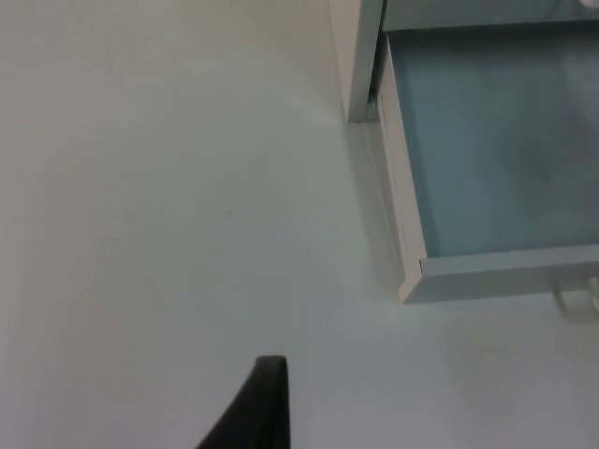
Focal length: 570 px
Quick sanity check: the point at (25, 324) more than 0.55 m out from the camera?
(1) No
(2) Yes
1
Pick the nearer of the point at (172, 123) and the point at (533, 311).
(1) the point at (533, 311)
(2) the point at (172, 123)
1
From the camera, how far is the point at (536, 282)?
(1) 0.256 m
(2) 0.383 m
2
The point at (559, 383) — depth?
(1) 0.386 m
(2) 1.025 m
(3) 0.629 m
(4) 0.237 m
1
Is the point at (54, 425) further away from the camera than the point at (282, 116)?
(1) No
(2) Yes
1
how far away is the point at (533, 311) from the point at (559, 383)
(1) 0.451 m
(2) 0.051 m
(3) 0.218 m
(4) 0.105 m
2
